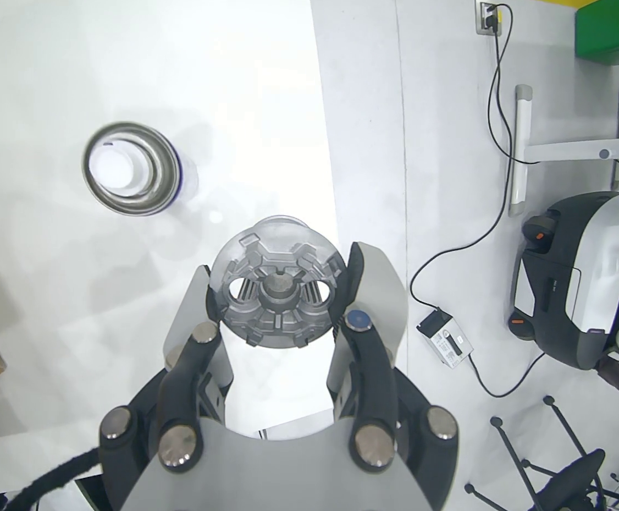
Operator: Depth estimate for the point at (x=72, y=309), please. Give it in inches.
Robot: 8.2 inches
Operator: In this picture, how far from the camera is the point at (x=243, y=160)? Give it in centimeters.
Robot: 21.5 centimeters
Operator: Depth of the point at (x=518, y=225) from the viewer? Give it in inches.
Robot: 44.7 inches
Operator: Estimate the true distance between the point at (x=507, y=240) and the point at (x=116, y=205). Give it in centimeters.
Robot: 136.6 centimeters
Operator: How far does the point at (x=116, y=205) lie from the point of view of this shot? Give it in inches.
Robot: 4.4 inches
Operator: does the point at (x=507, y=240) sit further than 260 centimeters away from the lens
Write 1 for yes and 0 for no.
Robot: 0
